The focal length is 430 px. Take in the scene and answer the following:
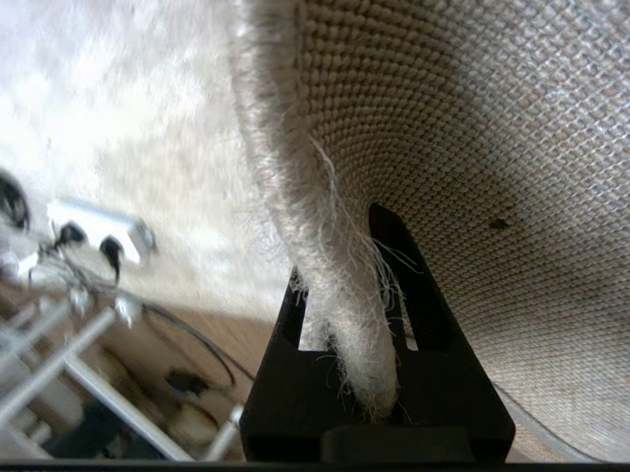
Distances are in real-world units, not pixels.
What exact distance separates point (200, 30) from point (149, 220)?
32.8 centimetres

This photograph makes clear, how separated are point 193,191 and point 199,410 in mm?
887

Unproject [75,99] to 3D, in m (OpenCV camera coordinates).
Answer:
(-0.277, -0.158, 0.492)

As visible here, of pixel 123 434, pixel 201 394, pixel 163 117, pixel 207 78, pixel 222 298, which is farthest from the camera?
pixel 123 434

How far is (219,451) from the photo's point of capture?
89.0 cm

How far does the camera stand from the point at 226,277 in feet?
1.952

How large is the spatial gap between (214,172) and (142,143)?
0.101 metres

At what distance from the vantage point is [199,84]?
0.379 meters

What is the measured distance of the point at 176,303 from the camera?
759mm

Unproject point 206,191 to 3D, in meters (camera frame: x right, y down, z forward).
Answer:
(-0.123, -0.050, 0.484)

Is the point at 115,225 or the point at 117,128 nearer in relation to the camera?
the point at 117,128

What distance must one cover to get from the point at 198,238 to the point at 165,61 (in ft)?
0.798

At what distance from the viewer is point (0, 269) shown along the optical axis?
4.307ft

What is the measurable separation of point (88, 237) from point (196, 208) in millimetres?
256

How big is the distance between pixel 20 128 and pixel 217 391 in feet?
2.236

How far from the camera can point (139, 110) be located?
17.60 inches

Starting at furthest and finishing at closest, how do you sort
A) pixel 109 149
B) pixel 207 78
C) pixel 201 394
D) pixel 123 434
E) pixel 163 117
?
pixel 123 434 → pixel 201 394 → pixel 109 149 → pixel 163 117 → pixel 207 78

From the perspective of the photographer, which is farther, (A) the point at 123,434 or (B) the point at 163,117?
(A) the point at 123,434

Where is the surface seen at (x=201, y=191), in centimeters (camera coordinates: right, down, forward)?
(-13.0, -5.1, 48.8)

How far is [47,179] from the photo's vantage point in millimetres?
687

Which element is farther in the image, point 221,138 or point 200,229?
point 200,229

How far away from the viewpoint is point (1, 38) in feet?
1.582

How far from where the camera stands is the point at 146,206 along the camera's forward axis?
579mm
